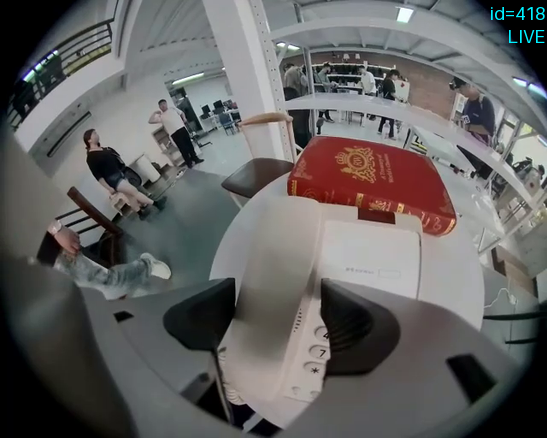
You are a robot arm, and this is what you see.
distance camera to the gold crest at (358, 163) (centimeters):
18.9
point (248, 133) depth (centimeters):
75.8
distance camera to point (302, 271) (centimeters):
8.4
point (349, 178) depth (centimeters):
17.3
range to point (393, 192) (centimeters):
14.5
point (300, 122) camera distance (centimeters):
119.6
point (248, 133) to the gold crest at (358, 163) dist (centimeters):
79.8
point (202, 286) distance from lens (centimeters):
6.6
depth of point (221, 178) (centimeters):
202.4
